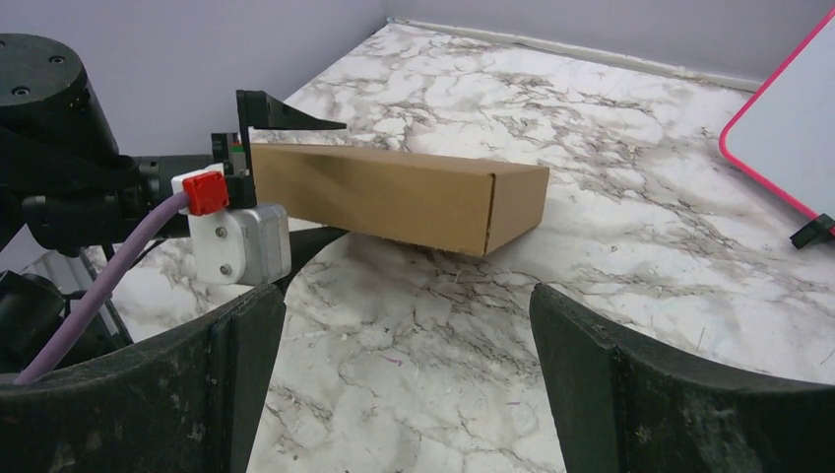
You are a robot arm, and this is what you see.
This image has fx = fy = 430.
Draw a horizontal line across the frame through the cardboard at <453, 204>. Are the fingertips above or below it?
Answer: below
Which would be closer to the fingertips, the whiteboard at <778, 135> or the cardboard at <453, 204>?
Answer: cardboard
